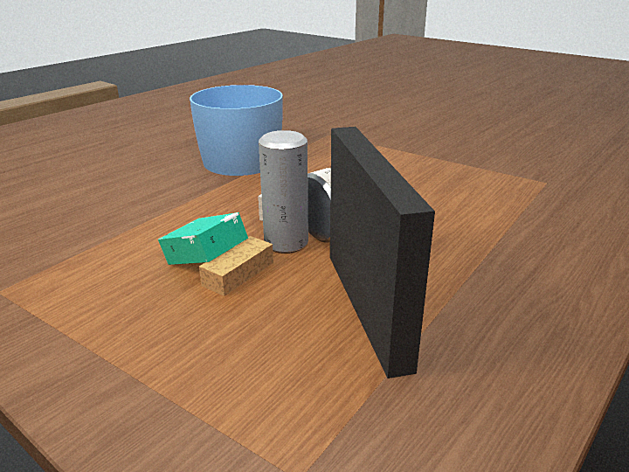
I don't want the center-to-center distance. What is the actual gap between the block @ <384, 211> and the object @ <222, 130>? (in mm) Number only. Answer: 266
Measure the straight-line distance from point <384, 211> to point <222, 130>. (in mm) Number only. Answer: 451
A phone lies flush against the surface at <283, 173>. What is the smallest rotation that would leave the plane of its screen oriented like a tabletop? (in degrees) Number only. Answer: 90
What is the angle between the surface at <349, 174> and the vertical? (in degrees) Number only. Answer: 0
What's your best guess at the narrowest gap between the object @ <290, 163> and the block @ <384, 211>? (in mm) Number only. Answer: 34
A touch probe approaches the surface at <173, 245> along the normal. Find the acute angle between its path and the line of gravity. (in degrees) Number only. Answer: 90
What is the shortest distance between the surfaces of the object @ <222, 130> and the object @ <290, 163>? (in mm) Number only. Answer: 191
